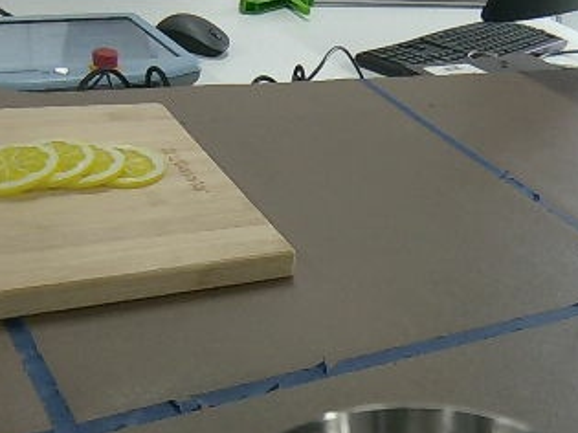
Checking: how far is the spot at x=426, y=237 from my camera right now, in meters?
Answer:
0.572 meters
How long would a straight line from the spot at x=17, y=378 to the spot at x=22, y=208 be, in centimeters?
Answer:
13.6 centimeters
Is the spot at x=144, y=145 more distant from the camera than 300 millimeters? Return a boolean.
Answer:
true
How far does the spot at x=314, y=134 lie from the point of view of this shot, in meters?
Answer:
0.713 meters
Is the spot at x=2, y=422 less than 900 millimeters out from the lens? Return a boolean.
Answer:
true
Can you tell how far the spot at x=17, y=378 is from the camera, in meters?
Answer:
0.395 meters
